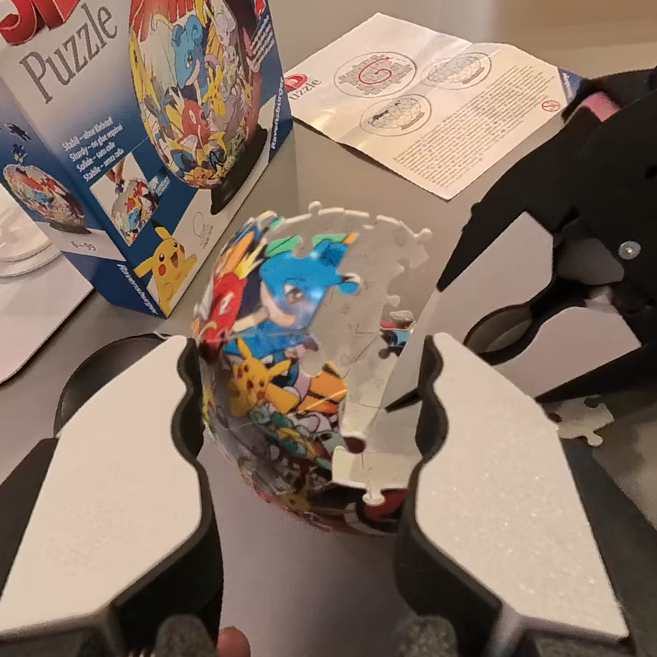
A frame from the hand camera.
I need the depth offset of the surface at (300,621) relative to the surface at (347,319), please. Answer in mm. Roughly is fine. 47 millimetres.
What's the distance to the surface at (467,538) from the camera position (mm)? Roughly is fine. 69 millimetres.
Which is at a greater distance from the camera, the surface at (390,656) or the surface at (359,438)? The surface at (390,656).
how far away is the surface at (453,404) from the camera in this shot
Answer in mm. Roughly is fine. 97 millimetres.
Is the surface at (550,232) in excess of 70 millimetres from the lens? Yep.
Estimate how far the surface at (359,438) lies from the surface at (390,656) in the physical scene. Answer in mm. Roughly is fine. 105 millimetres.
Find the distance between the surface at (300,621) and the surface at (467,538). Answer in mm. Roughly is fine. 145 millimetres.
